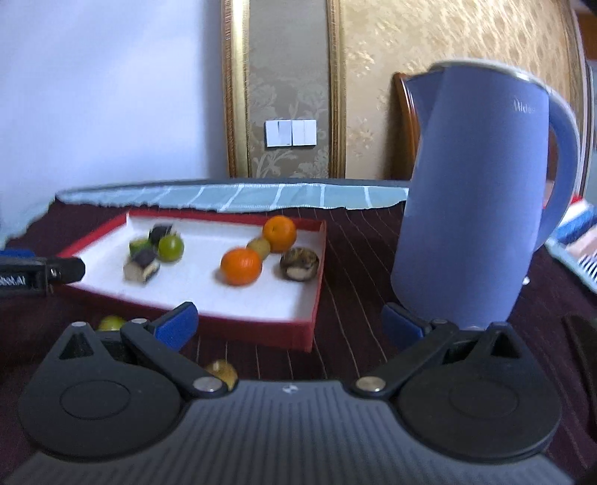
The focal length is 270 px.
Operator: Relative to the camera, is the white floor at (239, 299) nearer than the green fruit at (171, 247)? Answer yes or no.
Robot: Yes
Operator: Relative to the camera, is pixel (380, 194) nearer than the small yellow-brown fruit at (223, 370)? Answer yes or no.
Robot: No
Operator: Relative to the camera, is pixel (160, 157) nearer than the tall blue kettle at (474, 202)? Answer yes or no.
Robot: No
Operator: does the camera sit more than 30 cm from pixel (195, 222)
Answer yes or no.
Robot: Yes
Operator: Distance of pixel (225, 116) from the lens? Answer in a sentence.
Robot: In this image, the depth of pixel (225, 116) is roughly 82.9 cm.
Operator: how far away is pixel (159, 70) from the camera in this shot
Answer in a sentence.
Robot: In this image, the depth of pixel (159, 70) is roughly 79.7 cm.
